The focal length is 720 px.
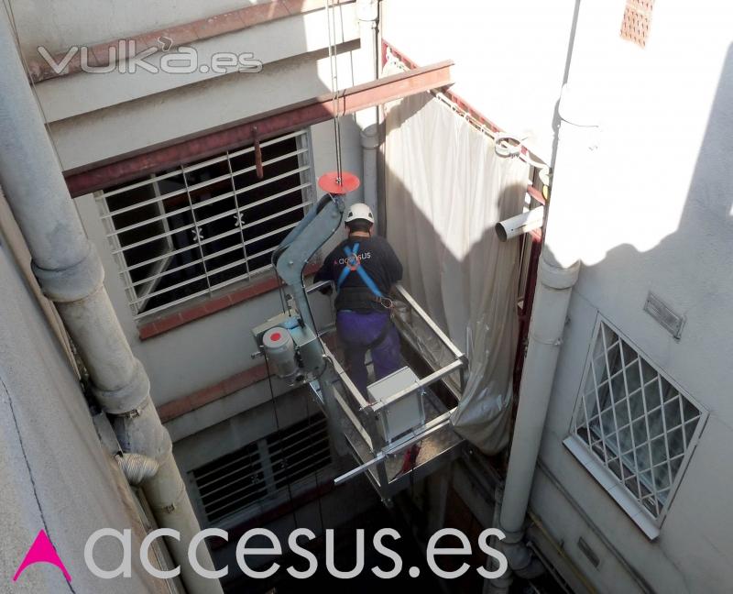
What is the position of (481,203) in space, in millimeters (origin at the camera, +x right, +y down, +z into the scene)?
(1084, -885, 6773)

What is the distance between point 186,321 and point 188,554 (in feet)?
10.4

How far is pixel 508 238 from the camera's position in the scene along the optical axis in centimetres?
605

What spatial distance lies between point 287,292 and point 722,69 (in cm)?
512

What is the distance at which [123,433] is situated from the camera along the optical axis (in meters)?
5.02

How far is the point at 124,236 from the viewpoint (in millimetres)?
7930

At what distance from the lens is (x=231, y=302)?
332 inches

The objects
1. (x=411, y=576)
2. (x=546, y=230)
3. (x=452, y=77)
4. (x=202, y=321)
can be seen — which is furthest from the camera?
(x=411, y=576)

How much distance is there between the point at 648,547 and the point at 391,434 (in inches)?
101

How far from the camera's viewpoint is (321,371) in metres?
7.14

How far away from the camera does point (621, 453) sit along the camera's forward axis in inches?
244

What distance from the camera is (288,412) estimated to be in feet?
32.6

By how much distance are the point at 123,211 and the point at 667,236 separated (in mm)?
5101

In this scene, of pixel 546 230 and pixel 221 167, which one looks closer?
pixel 546 230

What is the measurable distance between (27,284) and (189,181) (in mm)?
3935

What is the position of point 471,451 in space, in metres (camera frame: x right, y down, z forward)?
(1.24, 1.83, 8.50)

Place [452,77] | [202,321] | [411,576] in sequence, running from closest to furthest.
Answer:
[452,77] → [202,321] → [411,576]

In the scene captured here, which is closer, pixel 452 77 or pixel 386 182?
pixel 452 77

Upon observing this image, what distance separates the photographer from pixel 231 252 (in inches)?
352

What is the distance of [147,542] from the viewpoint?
4496mm

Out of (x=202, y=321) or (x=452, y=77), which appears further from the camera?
(x=202, y=321)

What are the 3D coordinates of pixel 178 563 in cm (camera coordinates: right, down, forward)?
(-150, 211, 571)

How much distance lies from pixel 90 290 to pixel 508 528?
5338 mm
